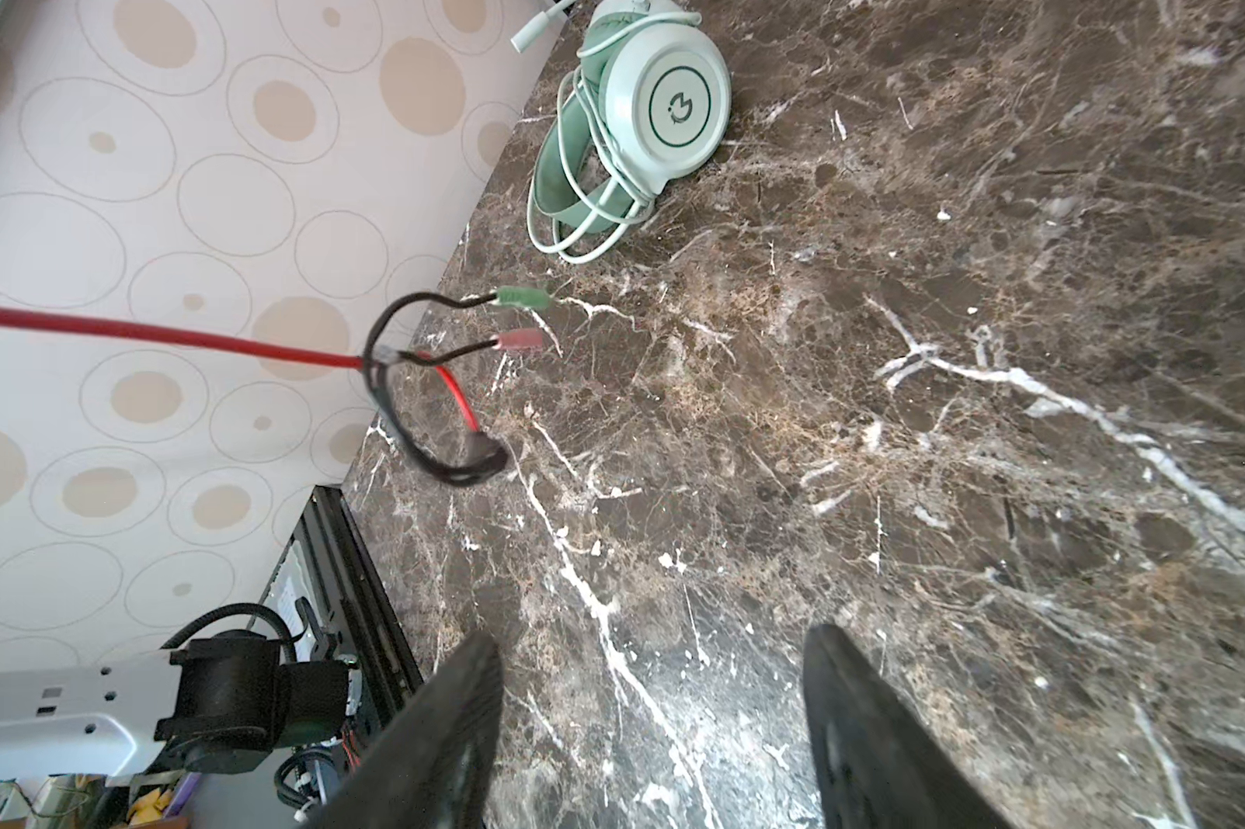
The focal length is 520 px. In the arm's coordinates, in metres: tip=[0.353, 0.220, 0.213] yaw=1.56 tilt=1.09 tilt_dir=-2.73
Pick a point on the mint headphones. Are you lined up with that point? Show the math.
Mint headphones: pixel (646, 96)
Going straight down, the gripper lands at: (923, 646)
Error right in the image ≈ -0.089 m
Error up in the image ≈ 0.326 m
Image right, in the arm's axes = (cos(yaw), sin(yaw)) = (cos(1.56), sin(1.56)) = (0.011, 1.000)
Image up, in the arm's axes = (-sin(yaw), cos(yaw)) = (-1.000, 0.011)
Move = error right * image right + error up * image up = -0.089 * (0.011, 1.000) + 0.326 * (-1.000, 0.011) = (-0.327, -0.085) m
Target = tip + move = (0.353, 0.220) + (-0.327, -0.085) = (0.026, 0.135) m
Length of the move = sqrt((-0.327)^2 + (-0.085)^2) = 0.338 m
Lined up (within 0.02 m)? 0.338 >= 0.02, so no
